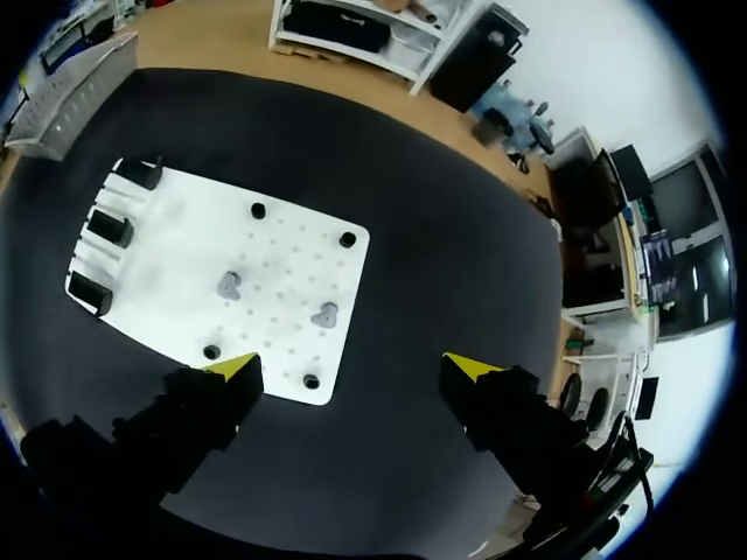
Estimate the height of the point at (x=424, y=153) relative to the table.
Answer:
Around 0.0 inches
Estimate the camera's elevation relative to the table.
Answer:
Around 8.1 inches
